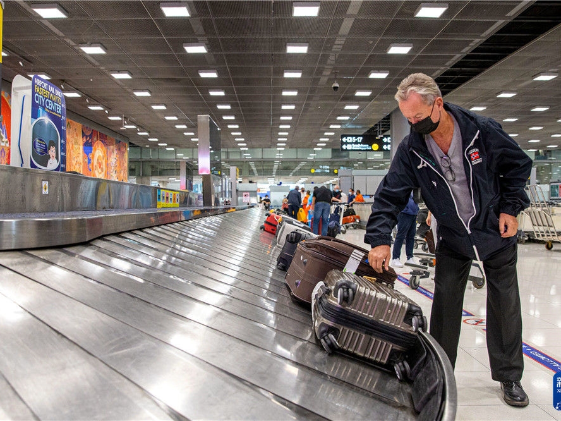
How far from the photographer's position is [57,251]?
4.94 ft

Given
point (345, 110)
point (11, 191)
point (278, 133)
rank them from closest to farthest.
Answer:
point (11, 191), point (345, 110), point (278, 133)

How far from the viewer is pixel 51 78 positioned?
1028 cm

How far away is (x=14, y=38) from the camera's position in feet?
25.5

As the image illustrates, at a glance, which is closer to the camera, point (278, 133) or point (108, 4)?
point (108, 4)

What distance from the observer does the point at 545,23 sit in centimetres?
704

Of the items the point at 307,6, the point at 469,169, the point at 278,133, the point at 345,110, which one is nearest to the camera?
the point at 469,169

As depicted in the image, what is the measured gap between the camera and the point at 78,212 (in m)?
2.54

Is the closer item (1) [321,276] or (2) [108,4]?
(1) [321,276]

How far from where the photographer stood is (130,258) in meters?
1.78

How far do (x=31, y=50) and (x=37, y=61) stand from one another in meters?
0.73

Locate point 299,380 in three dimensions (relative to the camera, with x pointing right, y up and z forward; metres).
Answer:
(0.06, -0.50, 1.07)

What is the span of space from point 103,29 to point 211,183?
3.70m

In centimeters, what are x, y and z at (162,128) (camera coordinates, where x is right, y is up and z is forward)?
(-541, 376, 1692)

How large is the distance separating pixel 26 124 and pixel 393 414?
3152mm

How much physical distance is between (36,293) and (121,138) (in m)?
19.6

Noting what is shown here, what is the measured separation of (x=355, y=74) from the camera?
981 cm

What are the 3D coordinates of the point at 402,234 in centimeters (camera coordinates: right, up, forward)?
(195, -38, 583)

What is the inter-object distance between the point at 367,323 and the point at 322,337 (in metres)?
0.17

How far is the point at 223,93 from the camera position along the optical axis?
11.4 m

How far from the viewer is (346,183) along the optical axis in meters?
19.4

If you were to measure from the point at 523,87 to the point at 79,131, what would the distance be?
1588 cm
